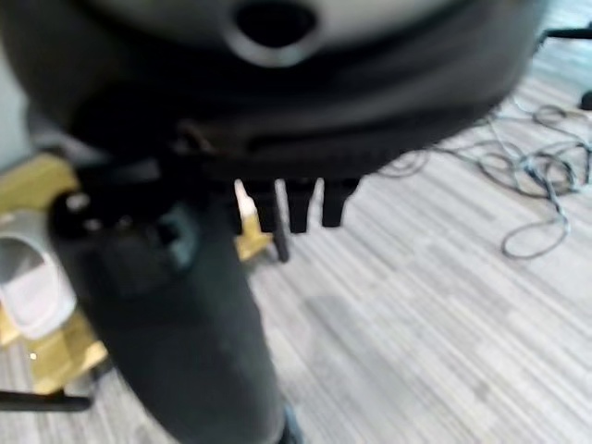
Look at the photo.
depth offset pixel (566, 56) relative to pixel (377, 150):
852 mm
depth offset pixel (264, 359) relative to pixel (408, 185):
-636 mm
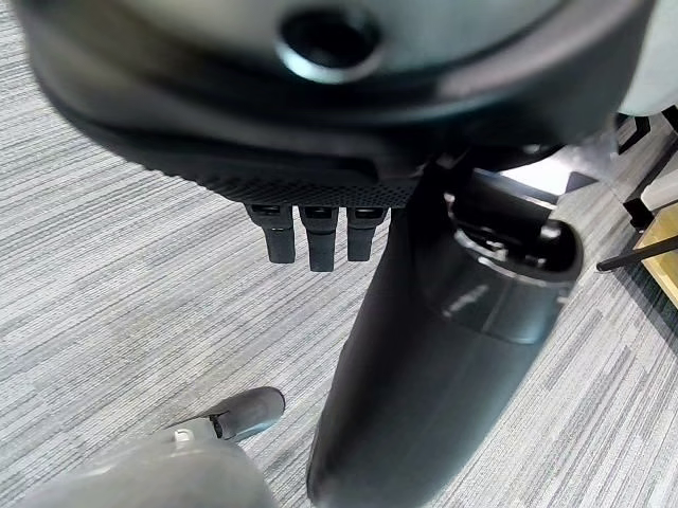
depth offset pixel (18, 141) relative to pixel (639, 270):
-403 mm
